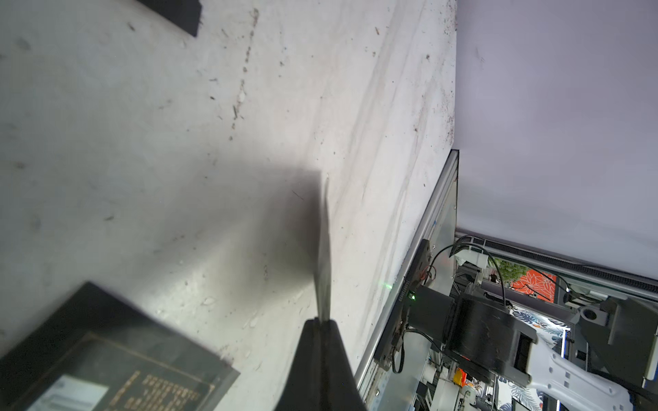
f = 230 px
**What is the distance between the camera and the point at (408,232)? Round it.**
34cm

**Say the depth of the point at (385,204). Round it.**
25cm

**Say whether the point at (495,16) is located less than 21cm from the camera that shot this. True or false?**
false

